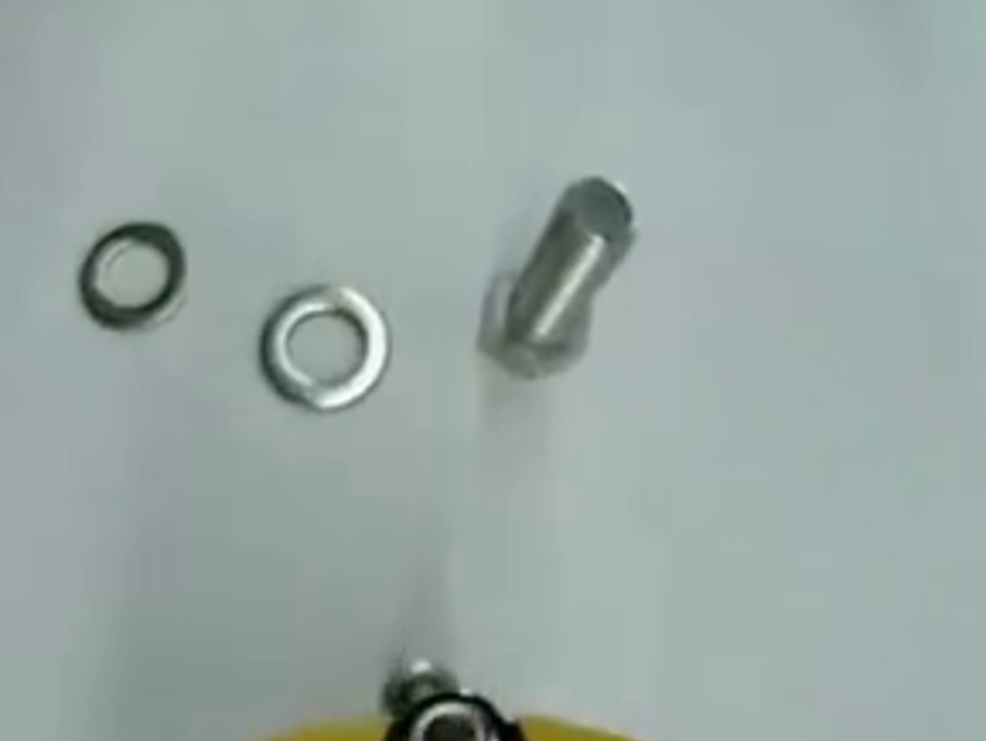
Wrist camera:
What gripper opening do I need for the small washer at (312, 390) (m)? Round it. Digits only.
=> 0.03
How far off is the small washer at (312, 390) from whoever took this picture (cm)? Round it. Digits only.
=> 20
